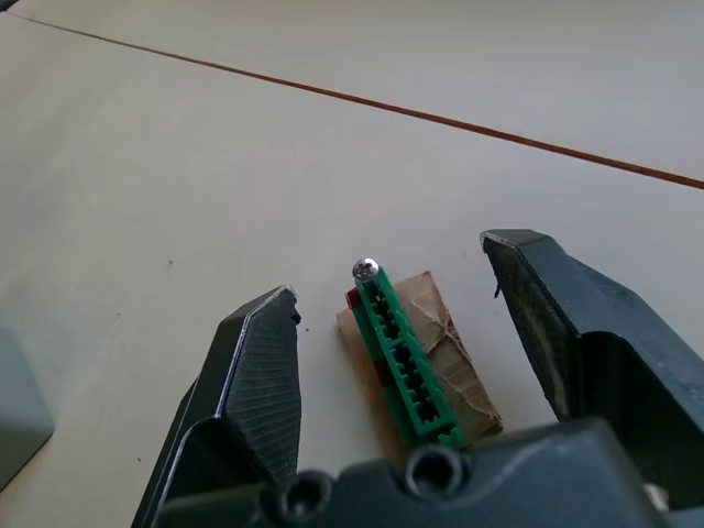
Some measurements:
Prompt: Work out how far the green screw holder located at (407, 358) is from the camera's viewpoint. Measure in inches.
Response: 4.3 in

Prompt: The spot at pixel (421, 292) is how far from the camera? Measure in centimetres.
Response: 12.3 cm

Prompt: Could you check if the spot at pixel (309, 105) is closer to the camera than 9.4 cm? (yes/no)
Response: no

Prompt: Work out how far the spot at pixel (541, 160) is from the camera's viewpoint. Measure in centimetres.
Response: 14.3 cm

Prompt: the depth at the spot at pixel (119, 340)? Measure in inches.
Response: 6.7 in

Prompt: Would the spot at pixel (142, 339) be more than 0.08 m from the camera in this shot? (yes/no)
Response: yes

